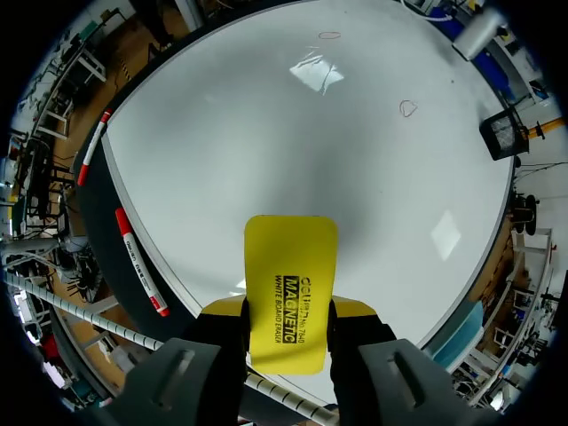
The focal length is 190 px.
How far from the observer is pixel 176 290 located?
166 mm

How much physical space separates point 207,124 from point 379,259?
23.0cm

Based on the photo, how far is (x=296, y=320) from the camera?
8.9cm

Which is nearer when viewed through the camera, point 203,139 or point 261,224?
point 261,224

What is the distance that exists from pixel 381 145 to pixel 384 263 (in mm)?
124

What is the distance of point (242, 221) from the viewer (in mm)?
169

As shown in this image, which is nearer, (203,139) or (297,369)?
(297,369)

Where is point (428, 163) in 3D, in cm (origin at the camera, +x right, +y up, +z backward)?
(16.8, 6.5, -17.3)

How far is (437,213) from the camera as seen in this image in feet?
0.56

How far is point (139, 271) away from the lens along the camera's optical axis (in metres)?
0.16

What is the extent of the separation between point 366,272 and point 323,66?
0.25m

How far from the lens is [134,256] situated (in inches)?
6.44

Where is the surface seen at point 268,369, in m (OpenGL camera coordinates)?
(-0.013, -0.095, -0.087)

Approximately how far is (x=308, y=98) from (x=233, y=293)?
0.22m

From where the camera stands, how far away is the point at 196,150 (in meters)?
0.17

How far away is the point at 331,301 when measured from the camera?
9.4 cm

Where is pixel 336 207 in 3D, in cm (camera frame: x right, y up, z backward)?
(4.5, 0.9, -17.0)

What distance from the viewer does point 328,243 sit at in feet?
0.29

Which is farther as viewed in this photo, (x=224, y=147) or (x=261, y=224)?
(x=224, y=147)

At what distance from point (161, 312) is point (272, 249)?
18.5 centimetres
